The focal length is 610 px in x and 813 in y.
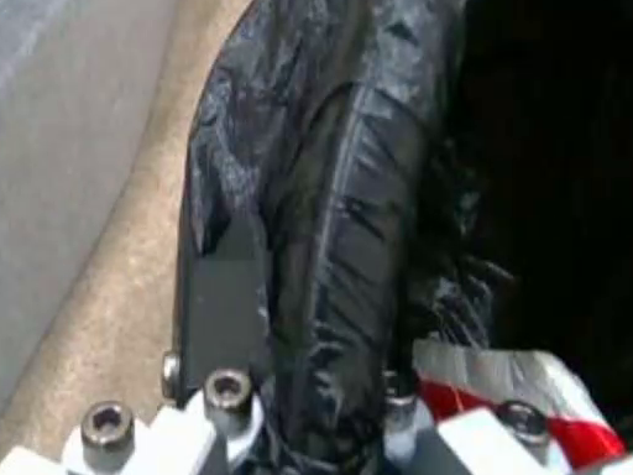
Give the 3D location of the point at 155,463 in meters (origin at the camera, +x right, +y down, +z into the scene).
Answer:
(-0.022, 0.023, 0.080)

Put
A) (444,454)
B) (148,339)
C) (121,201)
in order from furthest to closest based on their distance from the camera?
(121,201) > (148,339) > (444,454)

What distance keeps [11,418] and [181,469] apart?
0.385m

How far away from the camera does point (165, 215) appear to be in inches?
20.50

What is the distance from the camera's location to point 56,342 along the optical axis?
440 mm

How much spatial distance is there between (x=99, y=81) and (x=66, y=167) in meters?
0.065

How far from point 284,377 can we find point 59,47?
367 mm

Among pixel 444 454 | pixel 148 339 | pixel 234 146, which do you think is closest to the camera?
pixel 444 454

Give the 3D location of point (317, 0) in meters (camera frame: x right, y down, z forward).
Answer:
(0.000, -0.036, 0.124)

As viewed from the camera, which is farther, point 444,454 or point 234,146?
point 234,146

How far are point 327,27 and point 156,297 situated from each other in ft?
1.237

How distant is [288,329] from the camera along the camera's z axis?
9.6cm

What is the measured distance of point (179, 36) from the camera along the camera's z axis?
676 millimetres

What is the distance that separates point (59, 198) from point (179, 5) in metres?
0.344

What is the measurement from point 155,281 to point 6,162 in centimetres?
15.2

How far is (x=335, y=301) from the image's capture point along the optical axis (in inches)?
3.76

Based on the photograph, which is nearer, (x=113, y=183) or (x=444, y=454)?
(x=444, y=454)

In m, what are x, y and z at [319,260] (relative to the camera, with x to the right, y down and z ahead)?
(0.000, 0.003, 0.096)

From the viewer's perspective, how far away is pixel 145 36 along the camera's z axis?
0.544 m

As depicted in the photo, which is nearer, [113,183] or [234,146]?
[234,146]

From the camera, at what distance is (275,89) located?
127 millimetres

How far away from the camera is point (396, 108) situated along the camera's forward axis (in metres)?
0.100

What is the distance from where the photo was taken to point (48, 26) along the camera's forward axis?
38.0 cm
